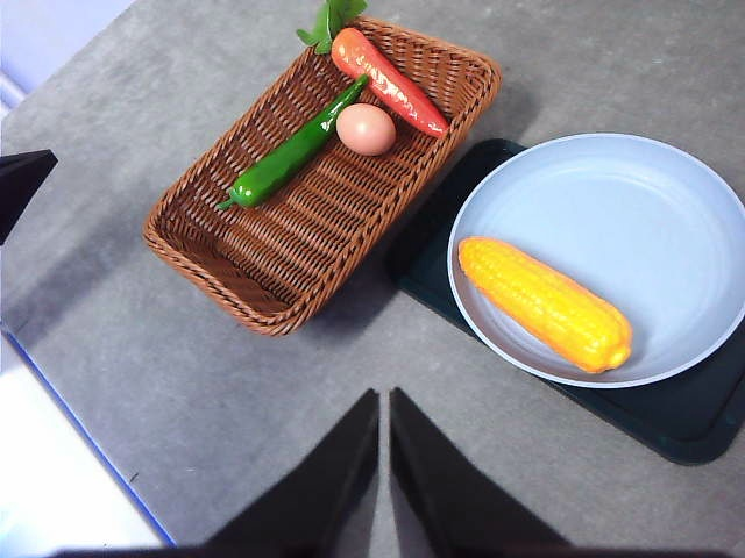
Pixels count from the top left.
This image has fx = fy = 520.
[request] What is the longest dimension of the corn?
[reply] Roughly 13.3 centimeters.
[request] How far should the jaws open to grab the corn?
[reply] Roughly 4.2 centimeters.
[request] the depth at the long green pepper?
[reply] Roughly 46.6 centimeters.
